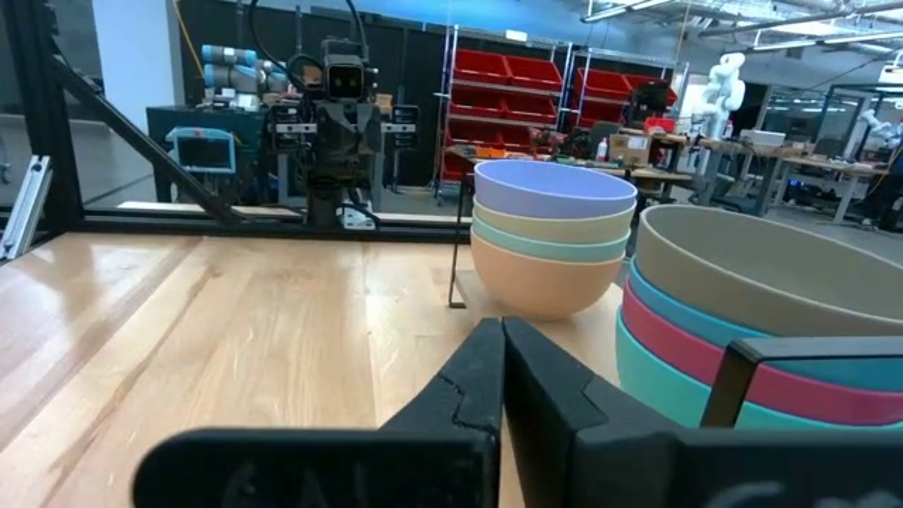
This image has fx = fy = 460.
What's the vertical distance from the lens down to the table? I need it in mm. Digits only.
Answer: 246
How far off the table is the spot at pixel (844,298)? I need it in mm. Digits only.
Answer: 160
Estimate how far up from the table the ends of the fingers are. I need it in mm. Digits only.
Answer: 193
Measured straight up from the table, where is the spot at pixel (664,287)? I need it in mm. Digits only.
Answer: 166
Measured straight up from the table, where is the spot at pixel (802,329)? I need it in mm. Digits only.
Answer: 173
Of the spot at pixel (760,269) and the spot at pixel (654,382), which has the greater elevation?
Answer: spot at pixel (760,269)
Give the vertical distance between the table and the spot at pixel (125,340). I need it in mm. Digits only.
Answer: 0
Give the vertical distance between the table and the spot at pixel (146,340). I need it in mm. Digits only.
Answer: 0
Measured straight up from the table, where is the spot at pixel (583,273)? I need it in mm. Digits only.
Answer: 118
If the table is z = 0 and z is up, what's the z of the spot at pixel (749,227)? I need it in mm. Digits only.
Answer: 183
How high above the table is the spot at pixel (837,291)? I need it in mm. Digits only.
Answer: 161
